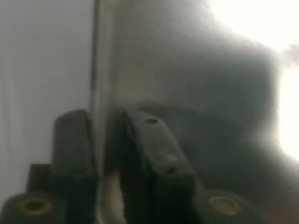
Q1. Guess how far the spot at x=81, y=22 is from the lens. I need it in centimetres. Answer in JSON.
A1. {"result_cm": 17.2}

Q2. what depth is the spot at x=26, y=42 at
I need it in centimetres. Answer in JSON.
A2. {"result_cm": 15.6}

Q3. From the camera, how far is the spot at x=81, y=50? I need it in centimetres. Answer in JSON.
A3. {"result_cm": 16.7}

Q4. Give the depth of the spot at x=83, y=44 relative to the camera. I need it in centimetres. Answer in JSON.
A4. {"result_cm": 16.8}

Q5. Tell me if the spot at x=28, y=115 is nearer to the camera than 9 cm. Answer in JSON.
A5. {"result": false}

